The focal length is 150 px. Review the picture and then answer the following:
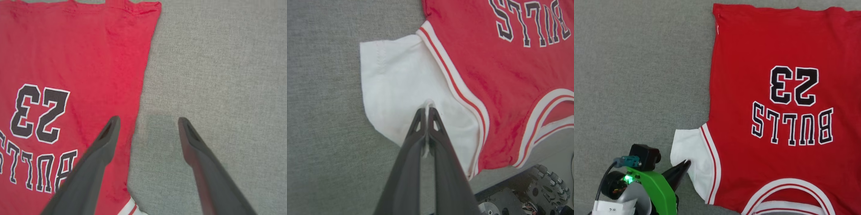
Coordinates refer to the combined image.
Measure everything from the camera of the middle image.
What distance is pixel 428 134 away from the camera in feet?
0.265

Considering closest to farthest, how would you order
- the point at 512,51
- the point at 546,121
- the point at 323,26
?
the point at 323,26 < the point at 512,51 < the point at 546,121

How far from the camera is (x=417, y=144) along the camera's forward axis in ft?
0.240

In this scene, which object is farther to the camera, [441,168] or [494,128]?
[494,128]

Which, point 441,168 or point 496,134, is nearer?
point 441,168

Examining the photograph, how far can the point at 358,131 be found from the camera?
11.6 centimetres

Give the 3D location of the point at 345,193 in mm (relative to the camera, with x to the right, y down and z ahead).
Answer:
(-69, 71, 115)

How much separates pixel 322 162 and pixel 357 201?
0.045 metres

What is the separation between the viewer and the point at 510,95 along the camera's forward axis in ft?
0.557

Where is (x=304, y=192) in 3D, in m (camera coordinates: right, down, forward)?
(-0.096, 0.066, 0.103)

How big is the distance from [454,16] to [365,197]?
19.2 centimetres

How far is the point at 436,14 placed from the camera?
14.0cm

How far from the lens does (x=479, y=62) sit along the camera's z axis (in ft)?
0.512

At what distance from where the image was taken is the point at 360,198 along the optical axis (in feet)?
0.392

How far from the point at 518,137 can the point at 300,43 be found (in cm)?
23.1

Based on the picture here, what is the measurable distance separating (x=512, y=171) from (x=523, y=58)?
5.50 inches

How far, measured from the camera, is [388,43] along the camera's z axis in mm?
120
